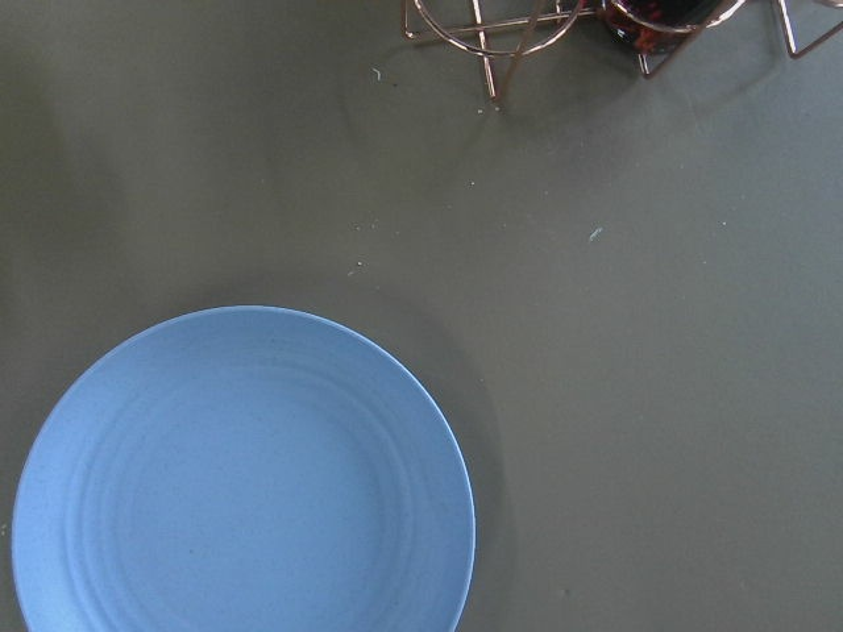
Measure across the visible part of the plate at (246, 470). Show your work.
Actual span: about 21.7 cm
Edges: (24, 469), (465, 469)
Span in pixels = 465 - 24 = 441 px
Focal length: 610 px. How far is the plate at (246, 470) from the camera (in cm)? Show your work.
Depth = focal length * actual span / span in pixels = 610 * 21.7 / 441 = 30.0 cm
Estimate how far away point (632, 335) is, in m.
0.34
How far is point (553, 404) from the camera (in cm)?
34.1
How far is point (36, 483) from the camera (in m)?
0.30
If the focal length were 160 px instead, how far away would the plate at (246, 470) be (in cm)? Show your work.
Depth = focal length * actual span / span in pixels = 160 * 21.7 / 441 = 7.9 cm
